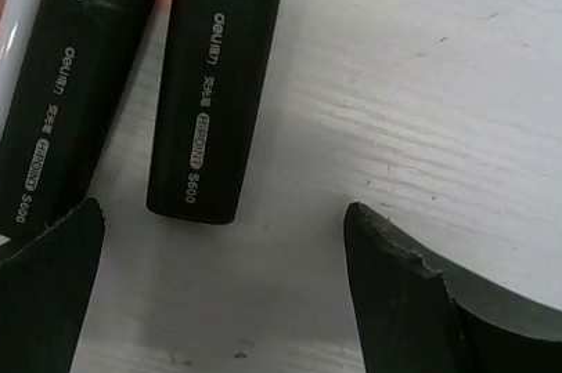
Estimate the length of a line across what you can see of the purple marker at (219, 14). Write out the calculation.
Real size ≈ 2.6 cm
Edge pixels: (172, 7), (275, 23)
Size in the image = sqrt((275 - 172)^2 + (23 - 7)^2) = 104 px
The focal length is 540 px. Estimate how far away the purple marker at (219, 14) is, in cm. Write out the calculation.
Distance = focal length * real size / size in the image = 540 * 2.6 / 104 = 13.5 cm
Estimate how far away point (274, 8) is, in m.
0.135
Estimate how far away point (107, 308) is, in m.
0.153
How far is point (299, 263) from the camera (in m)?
0.152
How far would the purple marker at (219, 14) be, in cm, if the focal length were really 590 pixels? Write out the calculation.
Distance = focal length * real size / size in the image = 590 * 2.6 / 104 = 14.8 cm
